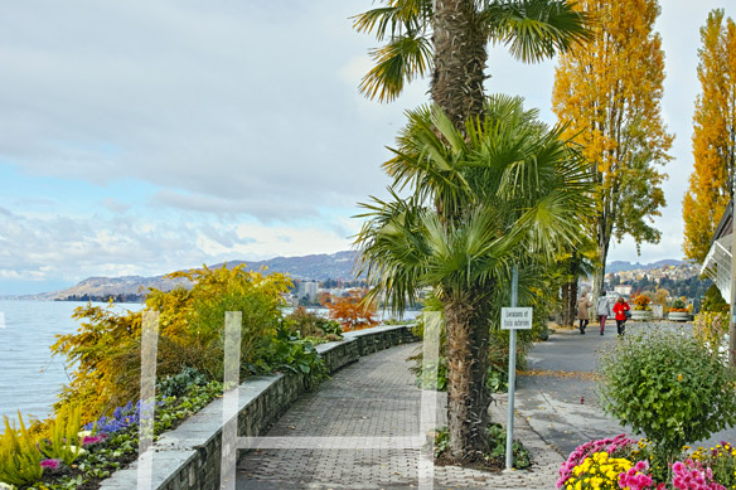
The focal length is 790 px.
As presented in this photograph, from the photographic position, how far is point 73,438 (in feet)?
19.9

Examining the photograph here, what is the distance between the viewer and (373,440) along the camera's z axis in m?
9.33

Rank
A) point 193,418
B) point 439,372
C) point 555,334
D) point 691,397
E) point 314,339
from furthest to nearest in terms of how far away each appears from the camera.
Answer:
point 555,334 > point 314,339 > point 439,372 > point 193,418 > point 691,397

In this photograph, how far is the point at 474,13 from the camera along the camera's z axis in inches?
335

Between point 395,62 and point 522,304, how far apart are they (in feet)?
12.3

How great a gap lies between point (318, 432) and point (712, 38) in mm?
35244

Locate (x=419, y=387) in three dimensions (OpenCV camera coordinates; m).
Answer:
(0.91, 2.52, 13.94)

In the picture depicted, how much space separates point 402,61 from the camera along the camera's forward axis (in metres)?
10.6

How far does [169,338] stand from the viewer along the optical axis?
997 centimetres

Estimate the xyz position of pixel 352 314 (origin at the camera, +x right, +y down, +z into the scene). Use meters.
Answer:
(-0.46, 2.09, 23.98)

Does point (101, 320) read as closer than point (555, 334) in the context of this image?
Yes

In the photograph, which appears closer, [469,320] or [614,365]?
[614,365]

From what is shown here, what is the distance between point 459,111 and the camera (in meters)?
8.12

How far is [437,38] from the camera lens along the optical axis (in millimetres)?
8255

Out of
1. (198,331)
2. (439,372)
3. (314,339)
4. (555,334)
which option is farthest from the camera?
(555,334)

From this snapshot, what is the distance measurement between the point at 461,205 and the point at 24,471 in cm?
462

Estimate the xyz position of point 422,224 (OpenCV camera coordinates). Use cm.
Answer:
(56, -20, 805)

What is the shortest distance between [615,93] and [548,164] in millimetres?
25845

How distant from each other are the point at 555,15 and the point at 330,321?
11459 millimetres

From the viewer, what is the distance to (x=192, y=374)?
9.58m

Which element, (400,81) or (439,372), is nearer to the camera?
(400,81)

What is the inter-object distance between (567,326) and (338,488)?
27.4 metres

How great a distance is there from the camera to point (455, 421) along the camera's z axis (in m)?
7.97
